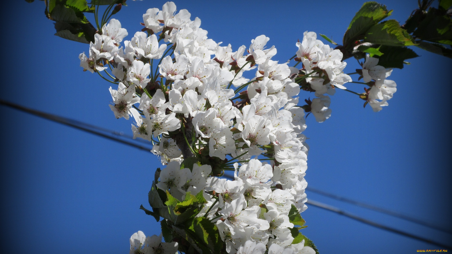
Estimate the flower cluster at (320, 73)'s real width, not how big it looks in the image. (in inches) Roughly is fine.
2 in.
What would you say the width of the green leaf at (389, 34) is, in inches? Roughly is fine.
1 in.
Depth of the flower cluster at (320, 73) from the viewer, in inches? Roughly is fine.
14 in.
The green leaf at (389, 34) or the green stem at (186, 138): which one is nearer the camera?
The green stem.
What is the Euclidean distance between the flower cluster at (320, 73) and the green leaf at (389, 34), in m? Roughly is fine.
0.09 m.
